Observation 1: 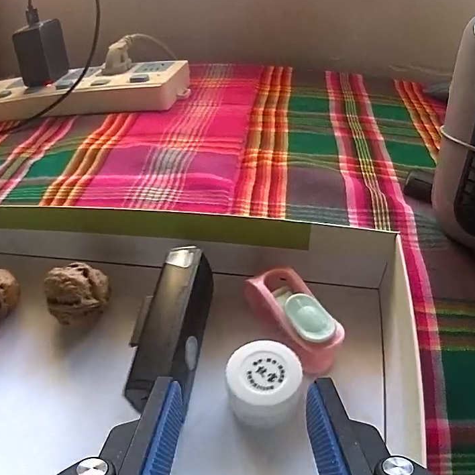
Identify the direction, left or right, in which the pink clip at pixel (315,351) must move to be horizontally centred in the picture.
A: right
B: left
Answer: B
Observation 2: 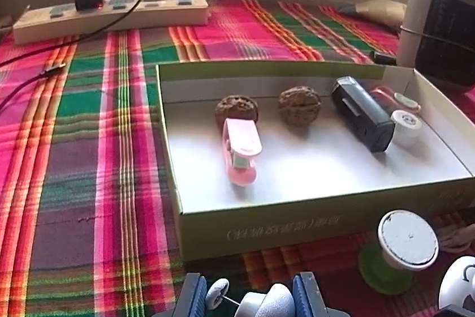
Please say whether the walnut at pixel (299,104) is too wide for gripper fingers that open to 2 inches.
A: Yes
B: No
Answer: B
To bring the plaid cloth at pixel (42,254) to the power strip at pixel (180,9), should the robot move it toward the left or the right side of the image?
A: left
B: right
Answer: B
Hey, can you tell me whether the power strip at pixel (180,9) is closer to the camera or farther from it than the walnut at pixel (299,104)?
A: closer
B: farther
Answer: B
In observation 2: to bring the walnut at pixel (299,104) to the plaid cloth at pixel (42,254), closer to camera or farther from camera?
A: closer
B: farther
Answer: A
